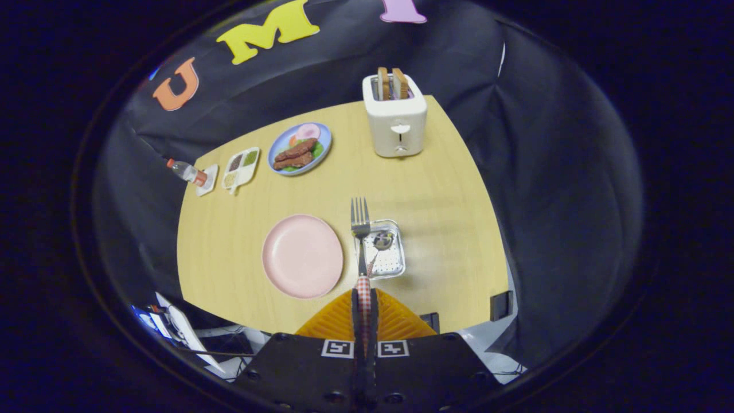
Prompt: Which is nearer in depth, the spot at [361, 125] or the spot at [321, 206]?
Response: That's the spot at [321, 206].

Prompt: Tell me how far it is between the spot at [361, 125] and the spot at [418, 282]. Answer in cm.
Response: Close to 50.1 centimetres.

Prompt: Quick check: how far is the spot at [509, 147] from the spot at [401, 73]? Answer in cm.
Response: I get 64.2 centimetres.

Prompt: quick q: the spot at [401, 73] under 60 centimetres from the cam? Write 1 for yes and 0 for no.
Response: 1

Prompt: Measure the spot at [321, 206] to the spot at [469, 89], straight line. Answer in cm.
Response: 86.1 centimetres or so.

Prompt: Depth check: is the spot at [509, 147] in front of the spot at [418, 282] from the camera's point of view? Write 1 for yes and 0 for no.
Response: 0

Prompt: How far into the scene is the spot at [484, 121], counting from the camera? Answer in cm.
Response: Estimated at 70.7 centimetres.

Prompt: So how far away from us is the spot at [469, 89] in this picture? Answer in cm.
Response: Around 57.3 centimetres.

